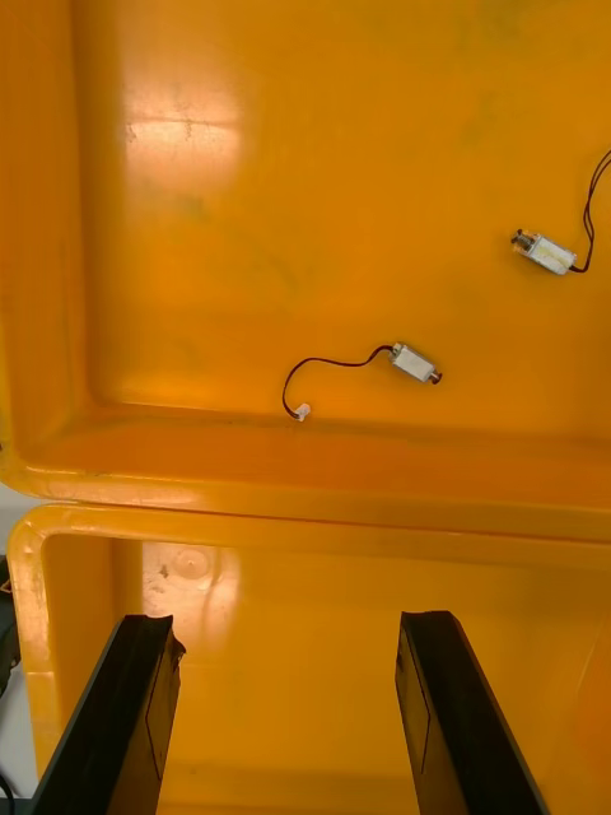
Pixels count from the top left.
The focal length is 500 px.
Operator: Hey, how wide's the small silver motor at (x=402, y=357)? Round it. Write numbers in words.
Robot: One centimetre
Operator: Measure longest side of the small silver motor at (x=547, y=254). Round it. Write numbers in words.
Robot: Three centimetres
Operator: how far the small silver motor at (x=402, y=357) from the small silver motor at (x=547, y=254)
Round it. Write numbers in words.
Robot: Eight centimetres
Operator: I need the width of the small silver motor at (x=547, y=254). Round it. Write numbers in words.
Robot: One centimetre
